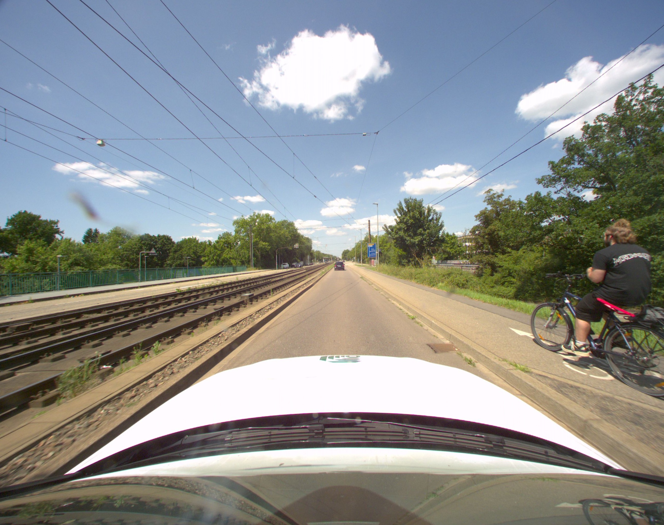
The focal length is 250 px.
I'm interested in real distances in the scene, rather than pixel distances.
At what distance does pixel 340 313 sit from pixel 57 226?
338 ft

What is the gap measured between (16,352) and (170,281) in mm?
23149

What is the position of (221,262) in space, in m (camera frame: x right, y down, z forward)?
(-21.63, 0.33, 46.84)

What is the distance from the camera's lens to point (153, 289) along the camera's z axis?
1899cm

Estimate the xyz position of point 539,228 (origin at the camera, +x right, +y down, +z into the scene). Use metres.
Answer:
(10.53, -1.67, 12.89)

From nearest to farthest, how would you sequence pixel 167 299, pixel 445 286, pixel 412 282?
1. pixel 445 286
2. pixel 167 299
3. pixel 412 282

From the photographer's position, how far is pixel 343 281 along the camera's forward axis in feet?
64.9

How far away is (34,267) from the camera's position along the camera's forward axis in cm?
3712

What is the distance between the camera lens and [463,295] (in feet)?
29.2

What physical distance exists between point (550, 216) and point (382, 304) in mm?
13292

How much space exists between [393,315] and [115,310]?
9.76 metres

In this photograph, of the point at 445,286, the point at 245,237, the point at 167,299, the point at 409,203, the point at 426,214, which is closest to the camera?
the point at 445,286

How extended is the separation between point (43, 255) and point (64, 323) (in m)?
49.6

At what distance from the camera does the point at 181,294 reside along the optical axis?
43.0 feet

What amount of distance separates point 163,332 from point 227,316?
1778 millimetres

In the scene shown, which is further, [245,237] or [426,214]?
[245,237]

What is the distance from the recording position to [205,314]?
25.7 ft

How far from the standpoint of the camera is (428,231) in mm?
17866

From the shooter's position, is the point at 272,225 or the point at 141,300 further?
the point at 272,225

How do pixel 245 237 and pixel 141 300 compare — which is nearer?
pixel 141 300

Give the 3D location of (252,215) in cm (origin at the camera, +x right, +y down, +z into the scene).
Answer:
(-2180, -1167, 6423)

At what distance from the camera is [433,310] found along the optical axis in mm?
6787

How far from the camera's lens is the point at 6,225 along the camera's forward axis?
2534 inches
